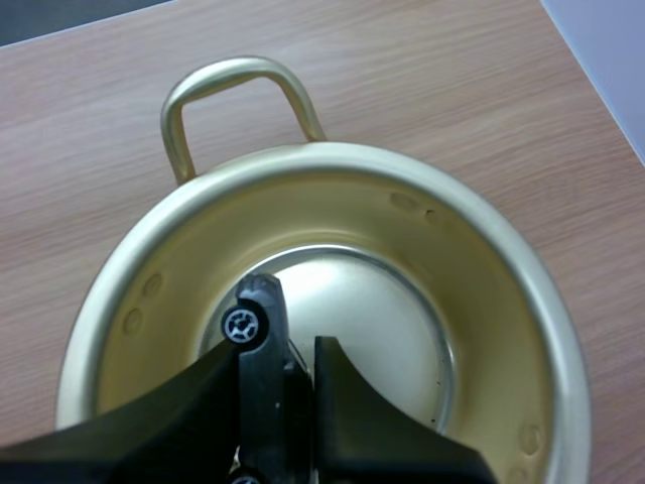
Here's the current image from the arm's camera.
Comparing the toy car located at [254, 338] and the open pot located at [484, 253], the more distant object is the open pot.
Along the camera's viewing axis, the spot at pixel [98, 311] is 12.0 cm out.
The camera sees the spot at pixel [603, 444] at a depth of 18.1 cm.
